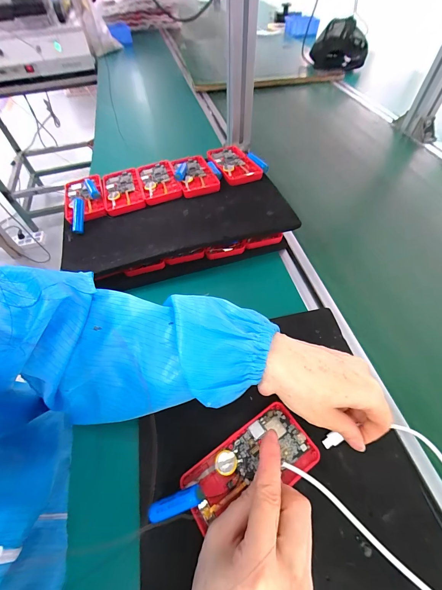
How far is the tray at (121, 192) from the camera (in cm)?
44.5
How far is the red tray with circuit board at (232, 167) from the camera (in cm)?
47.2
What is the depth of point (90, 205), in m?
0.422
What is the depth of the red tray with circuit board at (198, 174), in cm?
44.9
